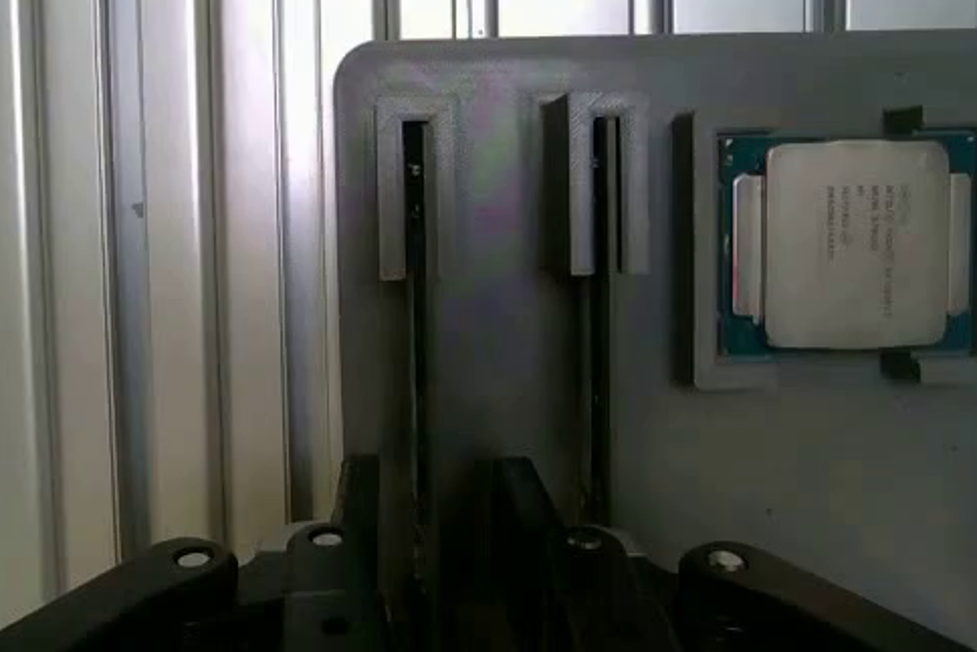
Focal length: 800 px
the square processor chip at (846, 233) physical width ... 5.1 cm
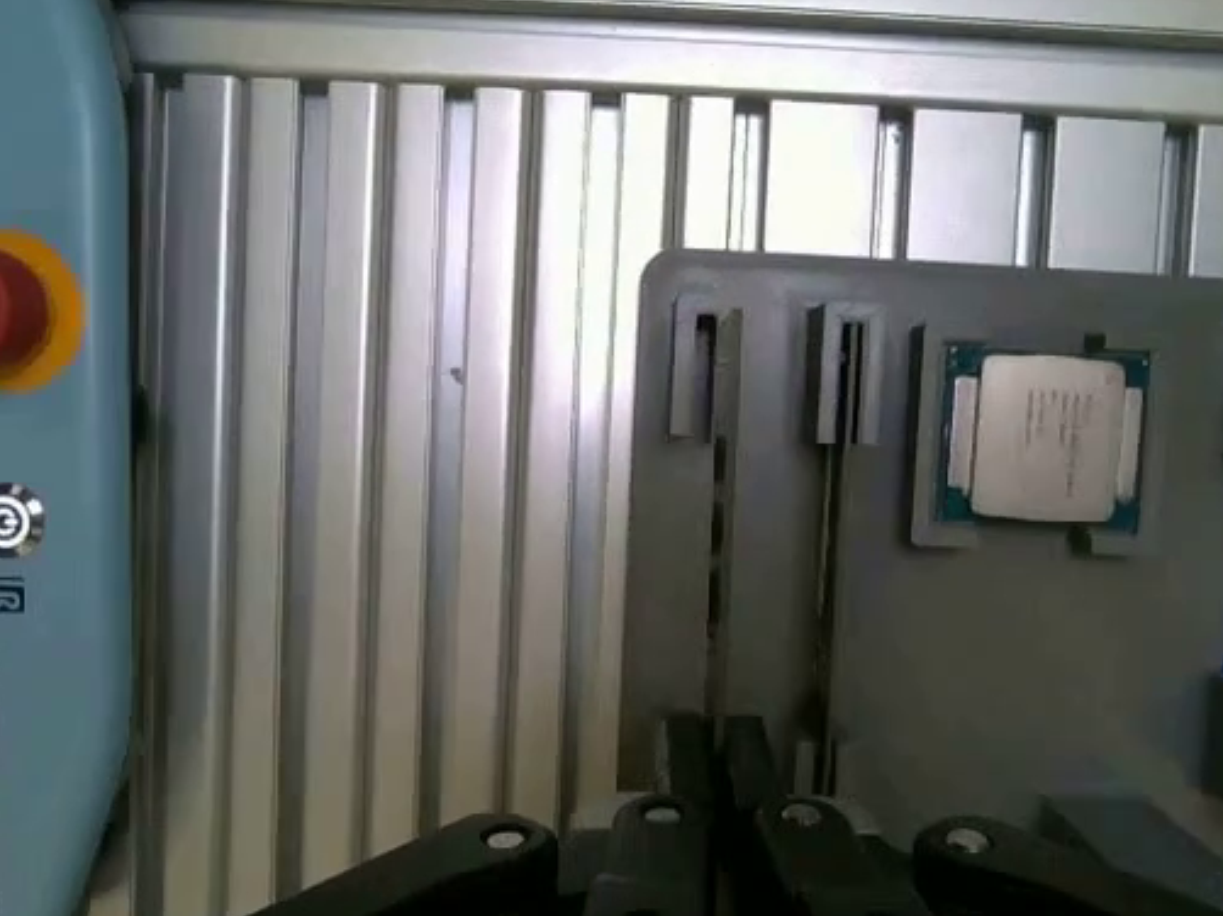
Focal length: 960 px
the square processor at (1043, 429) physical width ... 5.1 cm
